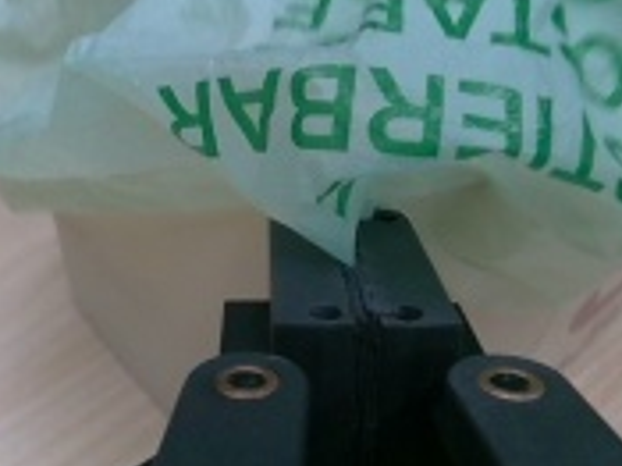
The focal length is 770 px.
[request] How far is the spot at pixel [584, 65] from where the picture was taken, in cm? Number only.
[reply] 10.2
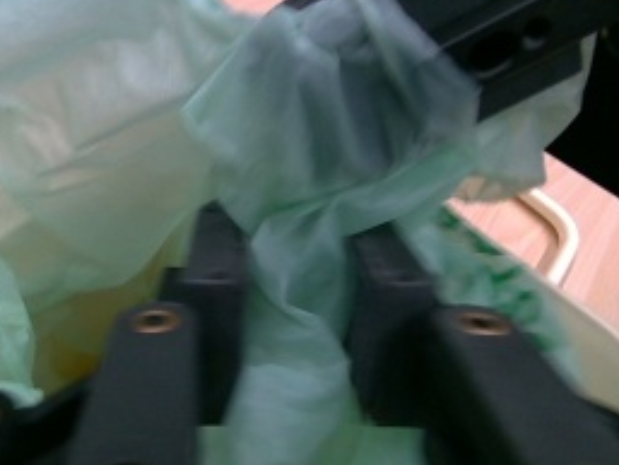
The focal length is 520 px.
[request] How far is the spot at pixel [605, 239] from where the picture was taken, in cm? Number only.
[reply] 41.5
